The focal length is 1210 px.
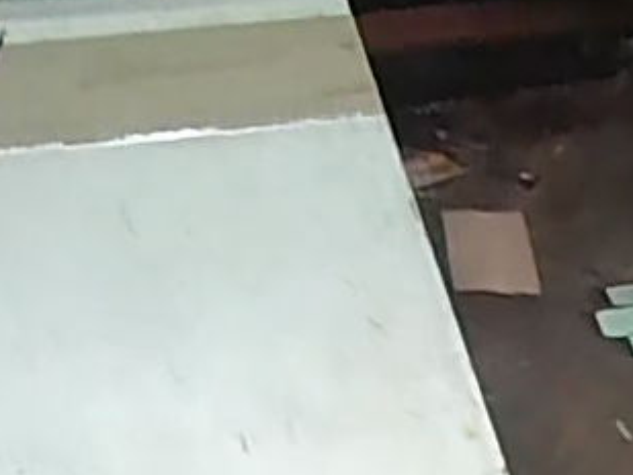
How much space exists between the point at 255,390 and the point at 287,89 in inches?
12.41

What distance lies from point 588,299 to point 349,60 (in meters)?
0.850

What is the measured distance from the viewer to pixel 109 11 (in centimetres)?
99.3

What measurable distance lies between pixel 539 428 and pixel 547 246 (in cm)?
44.1

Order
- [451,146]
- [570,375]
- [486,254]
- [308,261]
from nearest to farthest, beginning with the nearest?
[308,261] → [570,375] → [486,254] → [451,146]

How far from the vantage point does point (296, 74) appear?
3.014ft

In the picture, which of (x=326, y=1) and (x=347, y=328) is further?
(x=326, y=1)

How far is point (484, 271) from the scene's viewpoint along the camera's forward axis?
1746 mm

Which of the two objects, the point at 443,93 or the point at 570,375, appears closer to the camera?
the point at 570,375

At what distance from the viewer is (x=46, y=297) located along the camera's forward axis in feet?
2.366

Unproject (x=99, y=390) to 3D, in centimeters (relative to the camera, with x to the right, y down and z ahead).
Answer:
(-12.2, 8.6, 67.4)

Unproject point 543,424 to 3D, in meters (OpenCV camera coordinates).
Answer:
(0.284, 0.234, 1.516)

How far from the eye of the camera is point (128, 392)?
673mm

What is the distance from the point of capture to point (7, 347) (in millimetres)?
695

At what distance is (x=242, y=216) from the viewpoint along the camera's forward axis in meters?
0.791

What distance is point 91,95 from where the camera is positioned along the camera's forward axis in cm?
92.9

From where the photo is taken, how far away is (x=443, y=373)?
68.3 centimetres

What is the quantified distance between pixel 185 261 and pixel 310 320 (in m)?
0.098

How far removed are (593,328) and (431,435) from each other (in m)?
1.043

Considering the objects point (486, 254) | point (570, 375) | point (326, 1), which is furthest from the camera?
point (486, 254)

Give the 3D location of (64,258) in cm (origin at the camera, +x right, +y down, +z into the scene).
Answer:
(-15.7, 1.3, 74.7)

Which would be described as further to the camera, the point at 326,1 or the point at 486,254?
the point at 486,254

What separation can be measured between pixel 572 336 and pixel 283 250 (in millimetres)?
958
